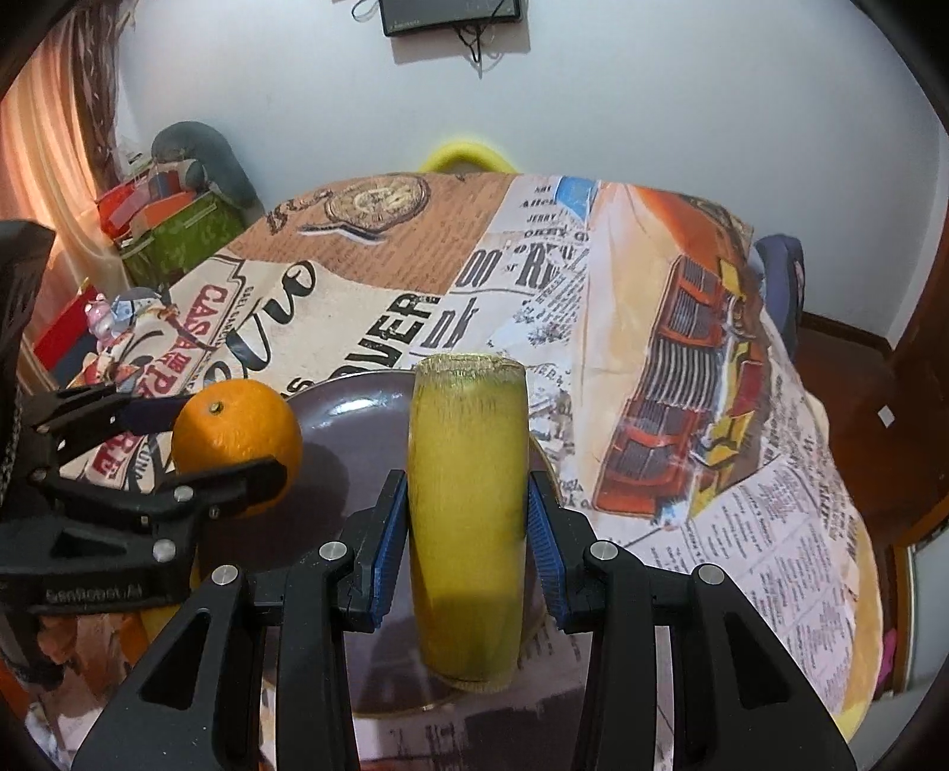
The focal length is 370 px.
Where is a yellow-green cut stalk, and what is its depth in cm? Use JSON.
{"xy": [469, 448], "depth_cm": 9.9}
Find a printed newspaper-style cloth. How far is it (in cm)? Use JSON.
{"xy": [674, 424], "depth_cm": 19.4}
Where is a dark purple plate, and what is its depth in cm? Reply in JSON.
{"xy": [354, 419], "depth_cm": 21.4}
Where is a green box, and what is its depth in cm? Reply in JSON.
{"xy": [209, 223], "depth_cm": 109.2}
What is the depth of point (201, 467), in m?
0.120
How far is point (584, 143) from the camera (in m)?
0.873
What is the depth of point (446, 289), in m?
0.312
